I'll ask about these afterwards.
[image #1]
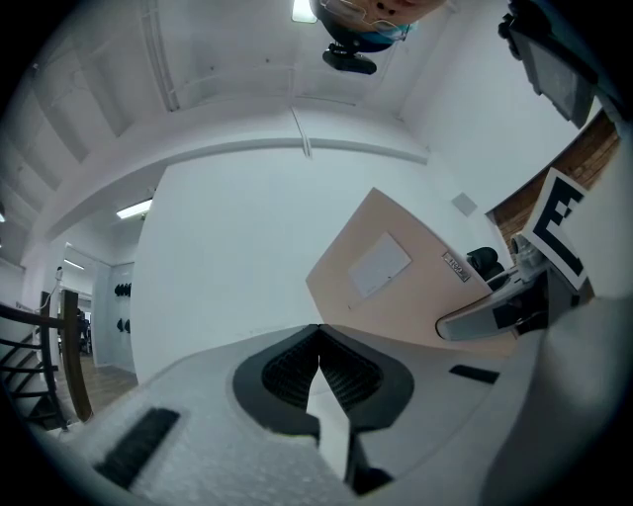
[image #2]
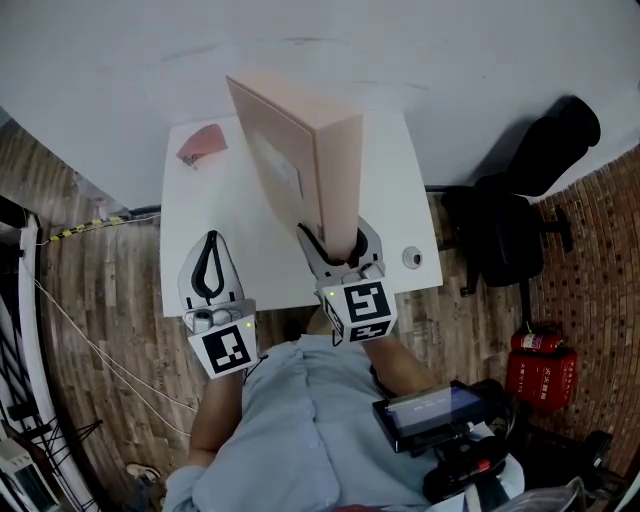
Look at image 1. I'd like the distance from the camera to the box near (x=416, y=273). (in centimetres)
16.1 cm
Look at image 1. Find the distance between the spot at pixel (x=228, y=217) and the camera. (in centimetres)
64.9 cm
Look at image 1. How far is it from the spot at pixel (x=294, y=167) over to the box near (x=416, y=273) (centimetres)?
91.6 cm
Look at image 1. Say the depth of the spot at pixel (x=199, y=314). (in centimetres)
47.5 cm
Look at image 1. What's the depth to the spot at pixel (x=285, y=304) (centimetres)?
55.1 cm
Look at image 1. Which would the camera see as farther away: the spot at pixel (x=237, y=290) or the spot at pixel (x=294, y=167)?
the spot at pixel (x=294, y=167)
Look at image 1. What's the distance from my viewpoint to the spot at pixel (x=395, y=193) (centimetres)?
91.5 cm
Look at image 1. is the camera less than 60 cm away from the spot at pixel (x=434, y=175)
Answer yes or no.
no
